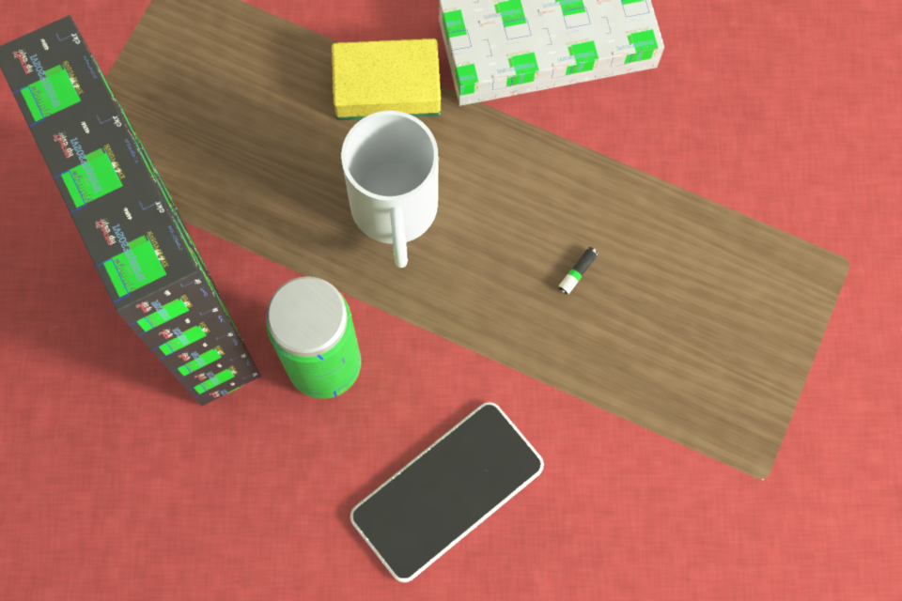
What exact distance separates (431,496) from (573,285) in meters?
0.209

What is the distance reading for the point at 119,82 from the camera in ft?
3.566

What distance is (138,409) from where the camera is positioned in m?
1.007

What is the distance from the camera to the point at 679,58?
1.101m

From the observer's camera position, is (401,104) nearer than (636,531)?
No

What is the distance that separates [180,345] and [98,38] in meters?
0.385

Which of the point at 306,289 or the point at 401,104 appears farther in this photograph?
the point at 401,104

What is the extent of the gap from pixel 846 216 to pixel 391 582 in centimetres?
49.0

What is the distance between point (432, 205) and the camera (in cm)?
101.8

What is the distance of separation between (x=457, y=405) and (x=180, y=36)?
410 mm

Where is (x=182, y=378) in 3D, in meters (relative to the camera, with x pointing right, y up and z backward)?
(-0.197, -0.058, -0.916)

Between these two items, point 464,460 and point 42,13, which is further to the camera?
point 42,13

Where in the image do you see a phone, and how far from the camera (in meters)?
(446, 491), 0.984 meters

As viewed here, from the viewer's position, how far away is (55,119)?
768 mm

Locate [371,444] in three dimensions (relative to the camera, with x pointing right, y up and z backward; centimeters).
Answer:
(-6.4, -11.6, -100.2)

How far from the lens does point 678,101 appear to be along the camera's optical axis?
109.0cm

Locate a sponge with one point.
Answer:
(385, 78)

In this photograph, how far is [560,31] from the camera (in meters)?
1.063

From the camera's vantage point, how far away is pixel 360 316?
1.031m
